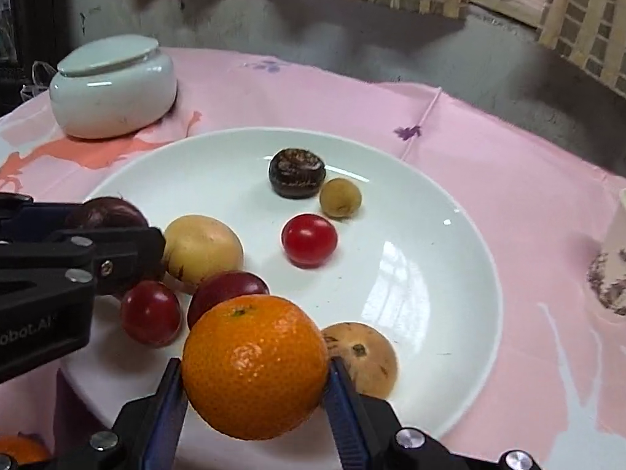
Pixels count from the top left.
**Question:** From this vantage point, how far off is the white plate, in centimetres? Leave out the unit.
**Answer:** 22.4

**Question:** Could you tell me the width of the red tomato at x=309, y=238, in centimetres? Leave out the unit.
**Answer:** 3.2

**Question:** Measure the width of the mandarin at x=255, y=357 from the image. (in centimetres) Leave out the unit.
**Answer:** 4.2

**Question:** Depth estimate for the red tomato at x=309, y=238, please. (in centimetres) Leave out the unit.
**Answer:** 21.2

